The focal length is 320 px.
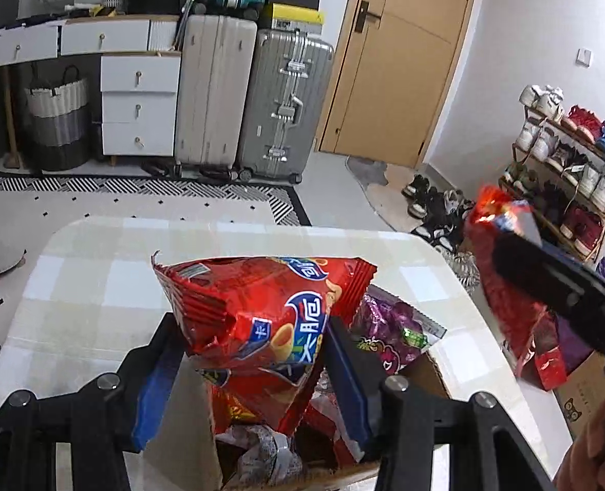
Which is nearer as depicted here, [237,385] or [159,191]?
[237,385]

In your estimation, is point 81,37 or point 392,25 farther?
point 392,25

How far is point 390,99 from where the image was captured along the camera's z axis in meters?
2.66

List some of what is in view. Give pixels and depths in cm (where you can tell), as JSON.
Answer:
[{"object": "open cardboard box", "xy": [185, 431], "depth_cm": 28.3}, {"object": "wooden door", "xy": [405, 36], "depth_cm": 226.1}, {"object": "purple snack pack", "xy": [395, 333], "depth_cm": 31.8}, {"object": "shoe rack", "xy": [569, 159]}, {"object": "red chip bag", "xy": [262, 318], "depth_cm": 9.5}, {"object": "checked tabletop", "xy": [82, 287], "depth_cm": 37.4}]

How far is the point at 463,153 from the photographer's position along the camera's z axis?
2748mm

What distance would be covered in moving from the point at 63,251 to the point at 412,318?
1.705 feet

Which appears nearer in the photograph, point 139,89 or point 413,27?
point 139,89

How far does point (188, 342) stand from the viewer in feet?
0.32

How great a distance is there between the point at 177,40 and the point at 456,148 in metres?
2.72

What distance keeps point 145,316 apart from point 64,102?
1.55m

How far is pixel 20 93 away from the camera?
3.730 feet

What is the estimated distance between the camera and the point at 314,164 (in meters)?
2.41

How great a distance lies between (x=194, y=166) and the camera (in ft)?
5.74

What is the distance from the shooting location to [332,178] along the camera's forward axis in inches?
91.16

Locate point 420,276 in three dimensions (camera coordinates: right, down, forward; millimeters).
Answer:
(249, 64, 626)

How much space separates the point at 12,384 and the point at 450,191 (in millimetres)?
2853

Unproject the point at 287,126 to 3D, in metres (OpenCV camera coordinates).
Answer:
(-0.073, -0.681, 1.719)

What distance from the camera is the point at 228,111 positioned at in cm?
155.6
